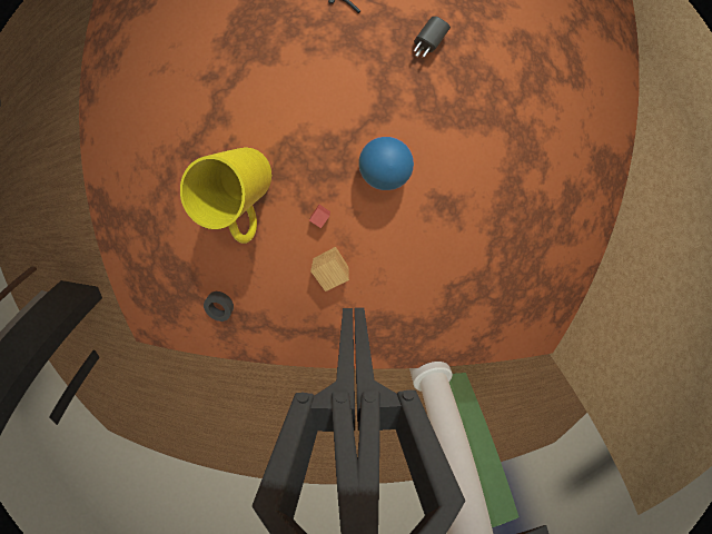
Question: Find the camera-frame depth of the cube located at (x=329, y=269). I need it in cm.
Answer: Its depth is about 36.3 centimeters.

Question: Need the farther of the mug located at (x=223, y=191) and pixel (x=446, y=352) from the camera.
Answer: Pixel (x=446, y=352) is further.

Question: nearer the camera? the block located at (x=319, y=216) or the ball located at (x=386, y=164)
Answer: Going with the ball.

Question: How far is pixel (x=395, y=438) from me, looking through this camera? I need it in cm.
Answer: The depth is 229.1 centimeters.

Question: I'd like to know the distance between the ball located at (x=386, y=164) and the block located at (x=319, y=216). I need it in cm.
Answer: Approximately 11.7 centimeters.

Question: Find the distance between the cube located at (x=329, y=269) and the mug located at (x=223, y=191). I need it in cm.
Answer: approx 18.7 centimeters

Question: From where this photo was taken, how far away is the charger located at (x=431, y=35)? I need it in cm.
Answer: Looks like 22.3 centimeters.

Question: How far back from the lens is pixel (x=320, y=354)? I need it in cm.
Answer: I'd say 49.9 centimeters.

